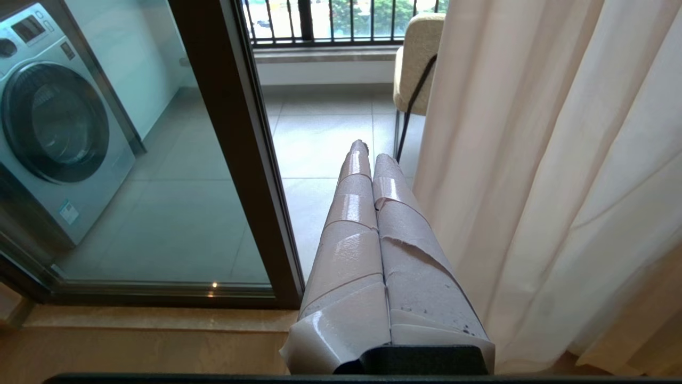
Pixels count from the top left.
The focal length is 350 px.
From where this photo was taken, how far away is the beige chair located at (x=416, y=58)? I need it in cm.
117.4 cm
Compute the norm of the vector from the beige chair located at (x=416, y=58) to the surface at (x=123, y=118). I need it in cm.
90.9 cm
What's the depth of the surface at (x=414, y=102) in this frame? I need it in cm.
133.5 cm
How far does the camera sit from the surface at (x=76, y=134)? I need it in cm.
69.9 cm
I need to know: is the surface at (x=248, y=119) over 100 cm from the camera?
no
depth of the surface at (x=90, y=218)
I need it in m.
0.896 m
